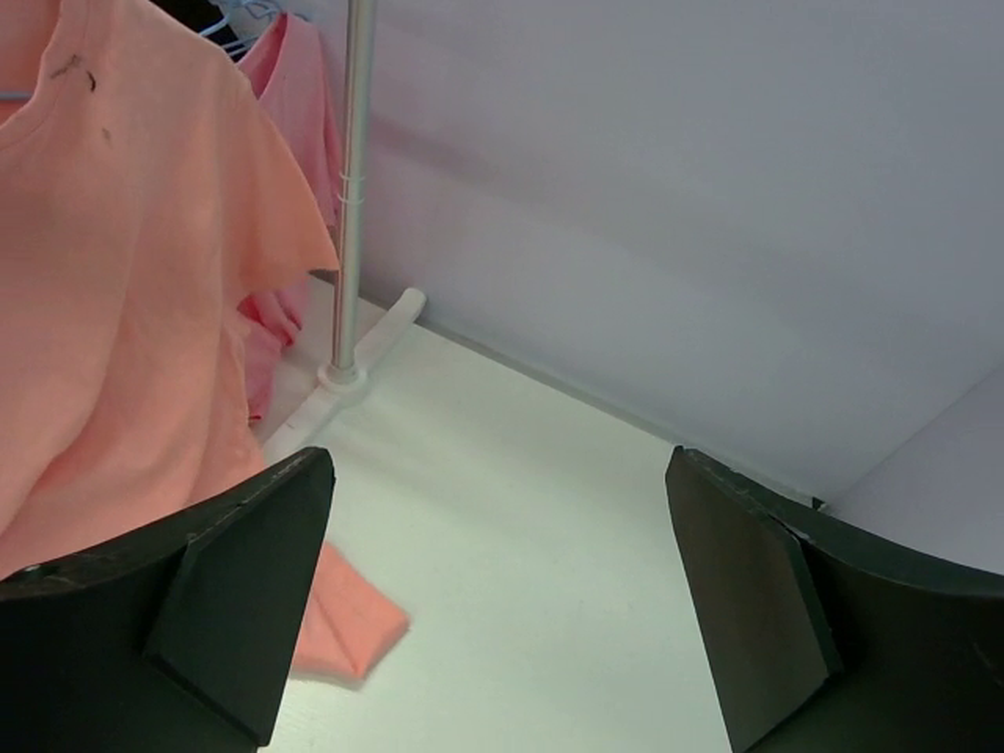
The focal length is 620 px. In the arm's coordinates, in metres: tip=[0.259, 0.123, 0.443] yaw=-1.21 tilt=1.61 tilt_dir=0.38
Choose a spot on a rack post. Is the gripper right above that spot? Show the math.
Rack post: at (349, 189)
Where the gripper would land: below the image
Error right in the image ~ -0.090 m
Error up in the image ~ 0.388 m
Image right, in the arm's axes = (cos(yaw), sin(yaw)) = (cos(-1.21), sin(-1.21)) = (0.353, -0.936)
Image up, in the arm's axes = (-sin(yaw), cos(yaw)) = (0.936, 0.353)
Move = error right * image right + error up * image up = -0.090 * (0.353, -0.936) + 0.388 * (0.936, 0.353) = (0.331, 0.221) m
New position = tip + move = (0.259, 0.123) + (0.331, 0.221) = (0.590, 0.344) m
Distance to move = sqrt(0.331**2 + 0.221**2) = 0.398 m
Lined up (within 0.02 m)? 0.398 >= 0.02, so no
